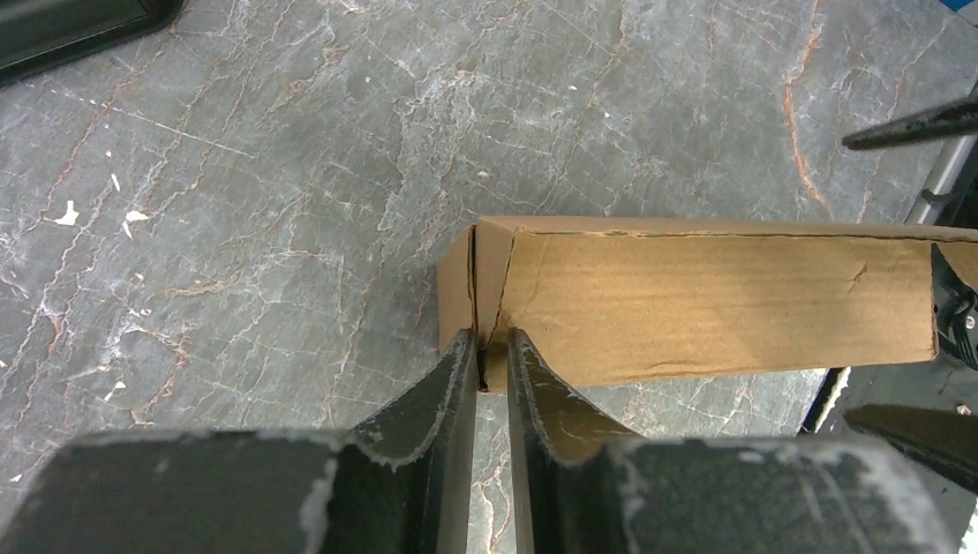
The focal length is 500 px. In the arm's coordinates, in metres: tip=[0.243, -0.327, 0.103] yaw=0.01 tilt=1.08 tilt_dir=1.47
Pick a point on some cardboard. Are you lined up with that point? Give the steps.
Cardboard: pixel (646, 299)
Where the gripper would land, going straight down: (453, 352)
Offset right in the image ≈ 0.051 m
Offset up in the image ≈ 0.013 m
Image right, in the arm's axes = (cos(yaw), sin(yaw)) = (cos(0.01), sin(0.01)) = (1.000, 0.010)
Image up, in the arm's axes = (-sin(yaw), cos(yaw)) = (-0.010, 1.000)
Move = offset right × image right + offset up × image up = 0.051 × (1.000, 0.010) + 0.013 × (-0.010, 1.000) = (0.051, 0.014) m
Target = tip + move = (0.243, -0.327) + (0.051, 0.014) = (0.294, -0.313) m
Distance to move = √(0.051² + 0.014²) = 0.053 m
Lined up (within 0.02 m)? 0.053 ≥ 0.02, so no
